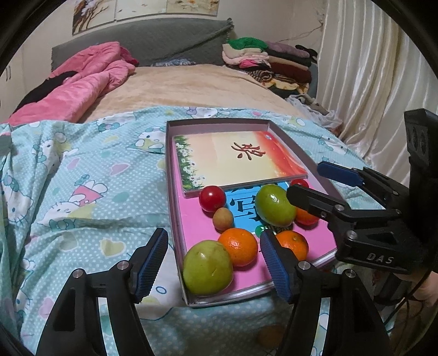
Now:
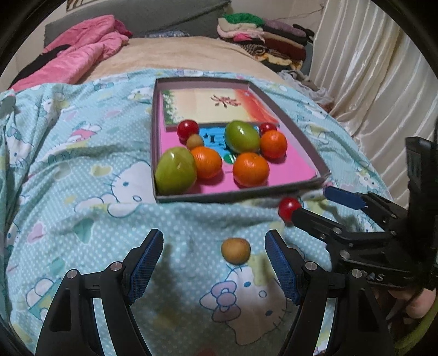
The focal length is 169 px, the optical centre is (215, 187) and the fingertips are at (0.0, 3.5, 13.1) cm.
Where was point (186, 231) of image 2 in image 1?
[223, 332]
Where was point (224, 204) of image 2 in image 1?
[263, 299]
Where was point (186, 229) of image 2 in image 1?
[224, 330]
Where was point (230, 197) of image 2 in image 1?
[269, 292]
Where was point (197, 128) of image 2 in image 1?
[223, 198]
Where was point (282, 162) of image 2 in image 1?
[316, 226]
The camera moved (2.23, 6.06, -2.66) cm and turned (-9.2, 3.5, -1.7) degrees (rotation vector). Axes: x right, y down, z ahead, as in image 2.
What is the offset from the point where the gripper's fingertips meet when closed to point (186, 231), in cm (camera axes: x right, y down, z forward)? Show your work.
In image 1: (223, 332)
Lens distortion: too large to triangulate
Estimated depth ≈ 14.3 cm
Right of the camera ≈ -2.6 cm
Down from the camera ≈ 3.8 cm
Offset = (right, down, depth) - fingertips = (-2.6, 3.8, 14.3) - (0.0, 3.5, 13.1) = (-2.6, 0.3, 1.2) cm
Is that point where the fingertips would close? maybe
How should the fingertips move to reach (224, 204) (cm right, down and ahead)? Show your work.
In image 1: (263, 299)
Lens distortion: too large to triangulate
Estimated depth ≈ 16.1 cm
Right of the camera = (x - centre x) · depth / focal length = (224 - 215) · 16.1 / 169 = 0.9 cm
Down from the camera = (y - centre y) · depth / focal length = (204 - 187) · 16.1 / 169 = 1.6 cm
Offset = (right, down, depth) - fingertips = (0.9, 1.6, 16.1) - (0.0, 3.5, 13.1) = (0.9, -1.9, 3.0) cm
Is that point where the fingertips would close? no
